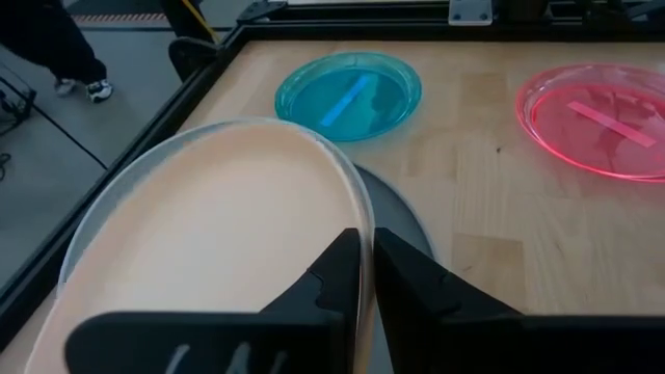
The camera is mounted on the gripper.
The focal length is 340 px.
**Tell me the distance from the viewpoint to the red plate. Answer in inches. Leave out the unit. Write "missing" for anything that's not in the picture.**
11.9

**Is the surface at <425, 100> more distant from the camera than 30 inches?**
Nope

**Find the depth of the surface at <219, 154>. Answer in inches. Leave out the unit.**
7.3

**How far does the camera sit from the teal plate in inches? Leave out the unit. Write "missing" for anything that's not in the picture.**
14.7

